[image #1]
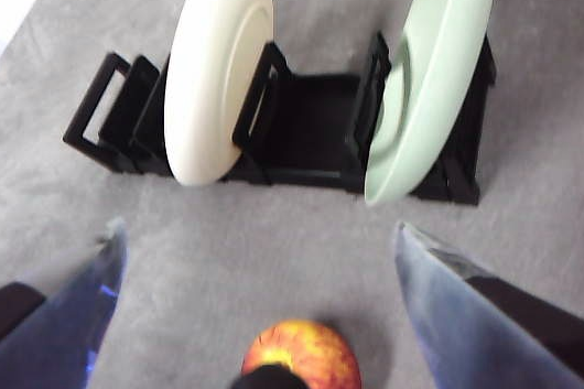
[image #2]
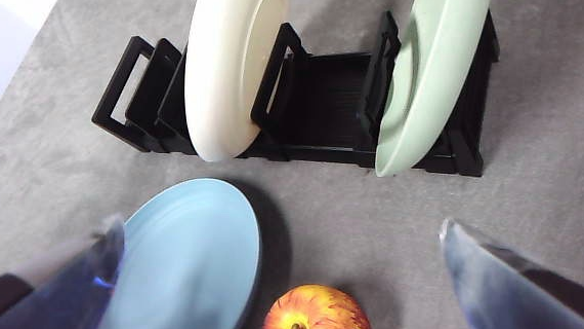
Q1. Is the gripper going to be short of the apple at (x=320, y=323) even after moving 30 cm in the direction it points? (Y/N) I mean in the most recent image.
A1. N

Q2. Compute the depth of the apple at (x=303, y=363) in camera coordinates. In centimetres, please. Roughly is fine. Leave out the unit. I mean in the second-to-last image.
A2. 30

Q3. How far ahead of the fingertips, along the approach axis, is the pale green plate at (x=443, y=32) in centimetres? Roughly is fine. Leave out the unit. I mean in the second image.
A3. 12

